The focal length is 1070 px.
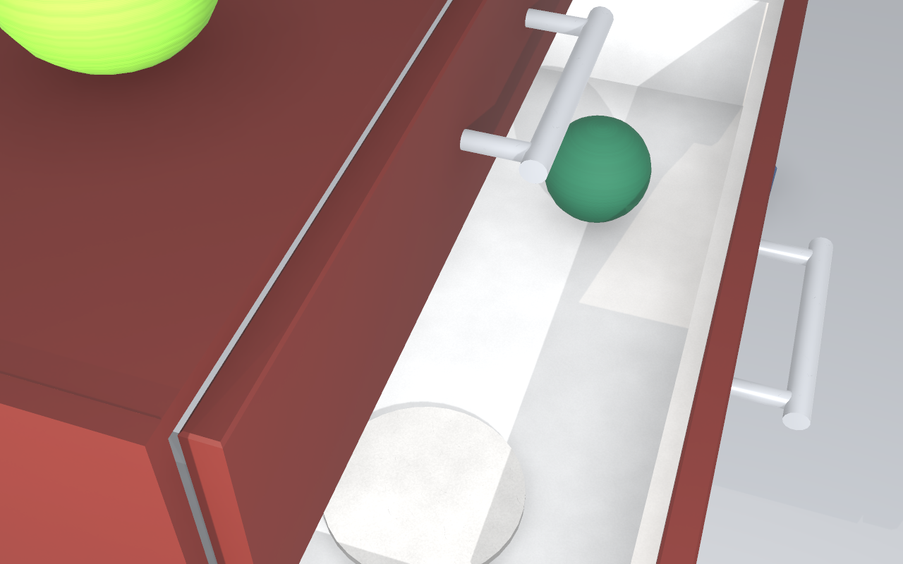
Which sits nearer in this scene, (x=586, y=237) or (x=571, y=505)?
(x=571, y=505)

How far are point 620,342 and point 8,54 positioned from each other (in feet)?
1.00

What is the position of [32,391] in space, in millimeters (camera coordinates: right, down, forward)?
(-98, 26, 250)

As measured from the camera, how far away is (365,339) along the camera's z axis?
13.46 inches

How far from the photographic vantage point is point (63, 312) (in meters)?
0.27

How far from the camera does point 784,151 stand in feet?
2.63

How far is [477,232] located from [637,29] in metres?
0.17

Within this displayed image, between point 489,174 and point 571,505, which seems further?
point 489,174

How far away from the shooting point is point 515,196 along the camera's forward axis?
599 mm

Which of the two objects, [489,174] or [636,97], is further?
[636,97]

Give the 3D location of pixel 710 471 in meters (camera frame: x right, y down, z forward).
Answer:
(0.088, 0.065, 0.366)

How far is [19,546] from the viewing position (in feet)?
1.00

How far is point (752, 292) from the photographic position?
27.59 inches

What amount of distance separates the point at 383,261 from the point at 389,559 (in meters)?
0.15

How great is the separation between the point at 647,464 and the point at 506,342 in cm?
9.4

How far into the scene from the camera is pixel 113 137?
0.32 metres

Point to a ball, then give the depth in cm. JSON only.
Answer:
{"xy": [600, 169], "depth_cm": 54.3}

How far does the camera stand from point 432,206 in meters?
0.38
